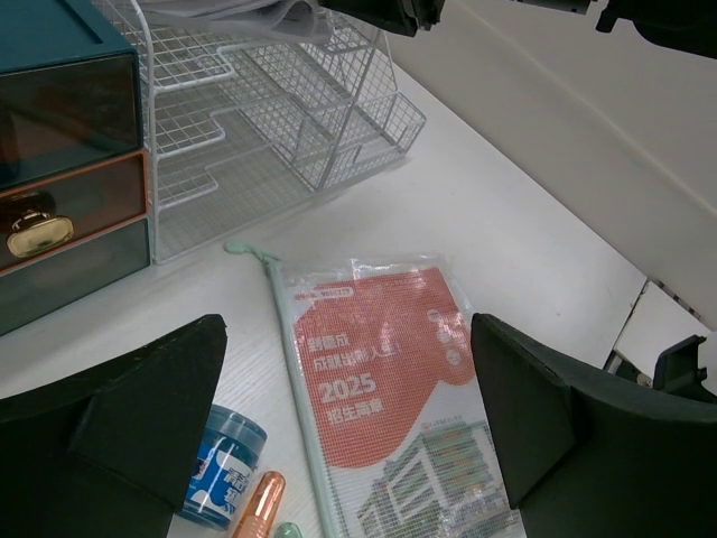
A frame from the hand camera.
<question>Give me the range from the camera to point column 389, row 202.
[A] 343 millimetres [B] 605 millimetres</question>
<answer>[B]</answer>
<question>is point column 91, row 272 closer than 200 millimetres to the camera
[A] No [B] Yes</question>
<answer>[A]</answer>
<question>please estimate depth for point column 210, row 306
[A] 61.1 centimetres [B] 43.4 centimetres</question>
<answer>[B]</answer>
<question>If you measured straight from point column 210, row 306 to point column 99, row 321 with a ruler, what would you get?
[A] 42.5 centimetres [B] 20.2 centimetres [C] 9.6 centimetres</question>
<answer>[C]</answer>
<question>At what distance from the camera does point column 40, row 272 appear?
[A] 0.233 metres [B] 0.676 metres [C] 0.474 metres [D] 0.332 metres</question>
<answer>[D]</answer>
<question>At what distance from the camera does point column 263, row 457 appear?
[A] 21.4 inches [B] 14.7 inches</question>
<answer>[B]</answer>
